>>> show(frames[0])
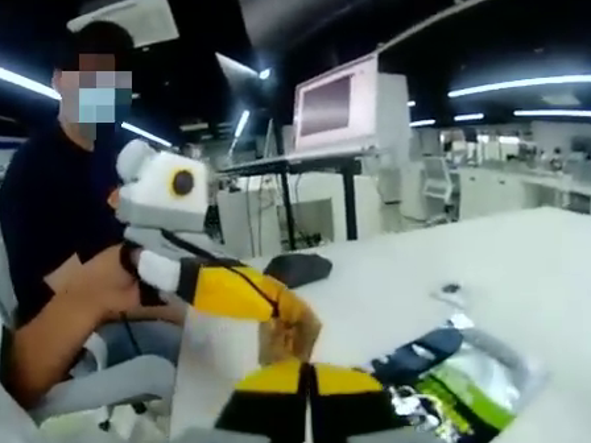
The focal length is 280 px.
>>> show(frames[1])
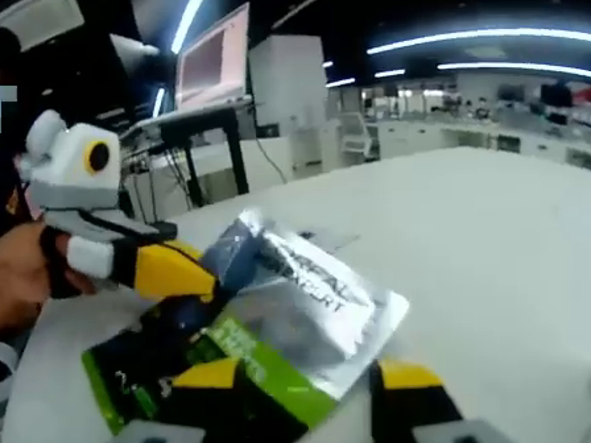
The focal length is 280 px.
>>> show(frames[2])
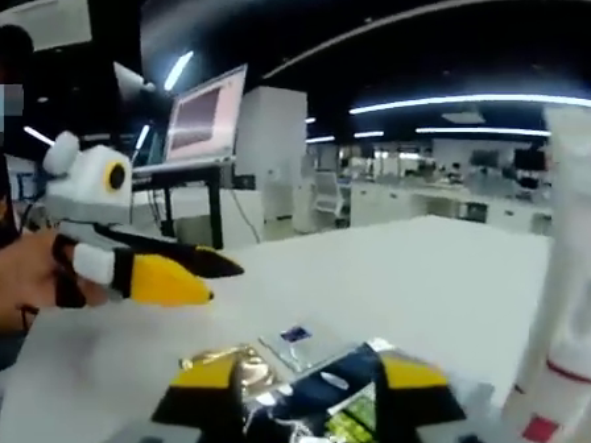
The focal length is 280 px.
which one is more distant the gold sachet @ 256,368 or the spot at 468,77 The spot at 468,77.
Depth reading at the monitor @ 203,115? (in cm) Around 69.5 cm.
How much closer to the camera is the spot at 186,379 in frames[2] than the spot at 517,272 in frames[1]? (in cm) 8.5 cm.
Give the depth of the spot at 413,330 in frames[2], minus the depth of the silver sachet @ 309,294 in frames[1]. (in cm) 10.1 cm.
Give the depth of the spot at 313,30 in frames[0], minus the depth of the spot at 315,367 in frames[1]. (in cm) 50.3 cm.
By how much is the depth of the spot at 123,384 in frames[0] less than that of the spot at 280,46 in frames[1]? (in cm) 368.0 cm.
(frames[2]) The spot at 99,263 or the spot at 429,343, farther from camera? The spot at 429,343.
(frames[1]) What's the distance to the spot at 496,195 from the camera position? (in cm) Around 35.7 cm.
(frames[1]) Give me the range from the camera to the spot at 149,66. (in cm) Around 118.9 cm.
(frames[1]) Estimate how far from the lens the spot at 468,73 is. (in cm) Around 382.1 cm.
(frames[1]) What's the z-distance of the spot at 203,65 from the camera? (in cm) Around 62.5 cm.
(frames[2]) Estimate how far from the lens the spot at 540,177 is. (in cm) Around 320.3 cm.
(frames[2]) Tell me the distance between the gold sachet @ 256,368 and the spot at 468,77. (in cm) Around 454.0 cm.
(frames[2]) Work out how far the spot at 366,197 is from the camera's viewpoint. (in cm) Around 290.8 cm.
